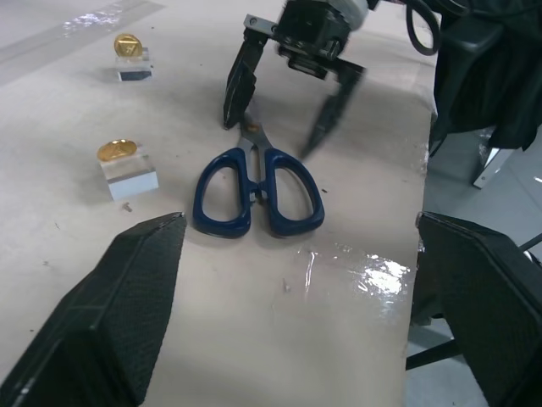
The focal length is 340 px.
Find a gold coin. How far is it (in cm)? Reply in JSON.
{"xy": [117, 148], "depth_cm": 22.0}
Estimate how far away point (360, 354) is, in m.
0.166
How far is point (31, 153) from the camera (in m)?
0.226
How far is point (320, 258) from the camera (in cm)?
20.0
